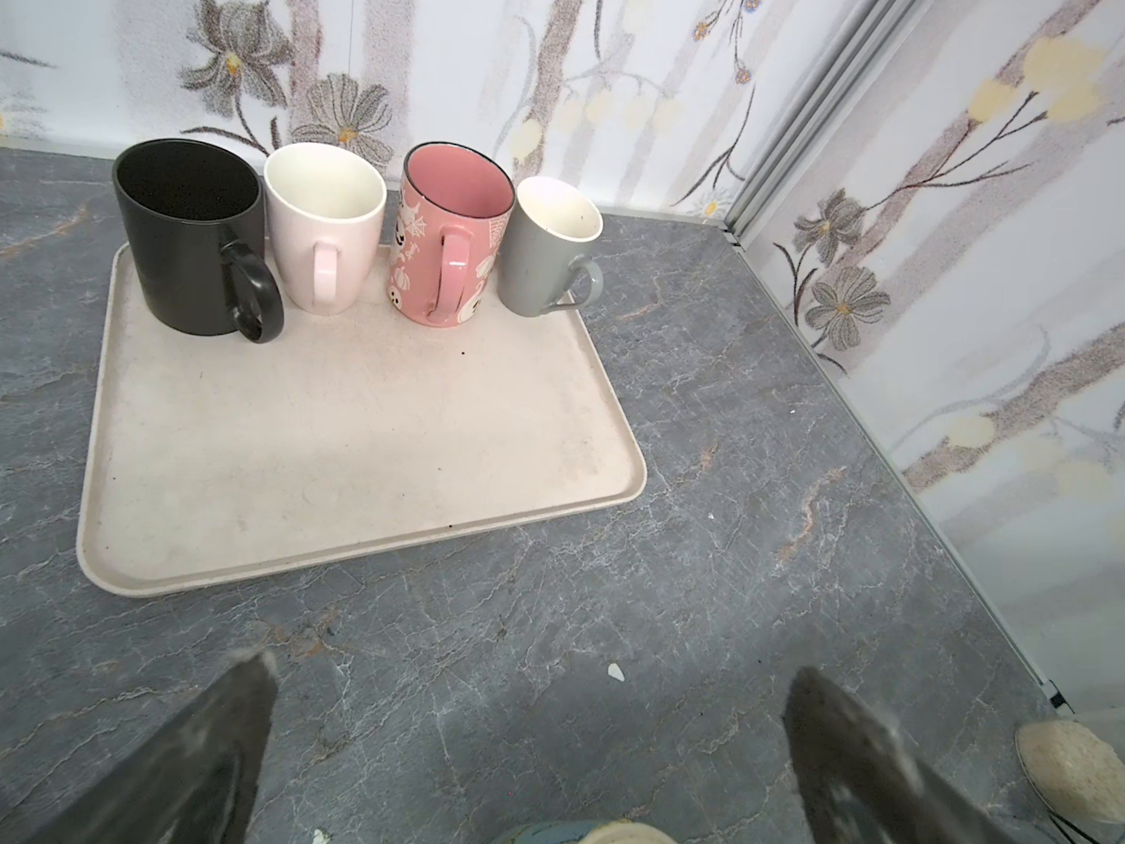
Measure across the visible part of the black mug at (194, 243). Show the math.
Real size ≈ 8.2 cm
Opposite edges: (132, 254), (264, 231)
Size in the image = √((264 - 132)² + (254 - 231)²) = 134 px
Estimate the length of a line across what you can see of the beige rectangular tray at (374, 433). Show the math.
Real size ≈ 38.9 cm
Opposite edges: (92, 420), (628, 427)
Size in the image = √((628 - 92)² + (427 - 420)²) = 536 px
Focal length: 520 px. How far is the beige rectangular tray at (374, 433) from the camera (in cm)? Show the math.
Depth = focal length × real size / size in the image = 520 × 38.9 / 536 = 37.7 cm
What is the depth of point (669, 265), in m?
0.660
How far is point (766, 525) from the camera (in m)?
0.469
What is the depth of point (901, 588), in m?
0.484
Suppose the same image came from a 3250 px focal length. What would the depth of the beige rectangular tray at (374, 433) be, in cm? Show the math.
Depth = focal length × real size / size in the image = 3250 × 38.9 / 536 = 235.9 cm
